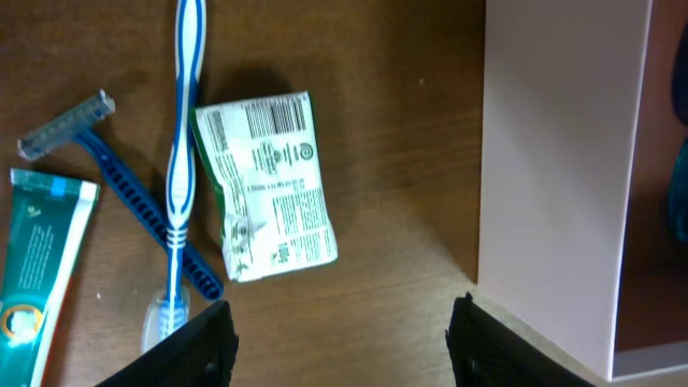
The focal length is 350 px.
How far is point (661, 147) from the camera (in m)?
0.244
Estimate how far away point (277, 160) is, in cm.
16.1
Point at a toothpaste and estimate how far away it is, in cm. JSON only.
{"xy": [54, 199], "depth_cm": 16.5}
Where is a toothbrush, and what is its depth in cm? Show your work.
Pixel: (189, 28)
Edges: (168, 168), (193, 170)
Span in the image = sqrt((193 - 168)^2 + (170 - 168)^2) = 25 px
Physical span: about 1.2 cm
Distance = focal length * physical span / span in the image = 350 * 1.2 / 25 = 16.8 cm
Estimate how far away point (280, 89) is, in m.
0.186
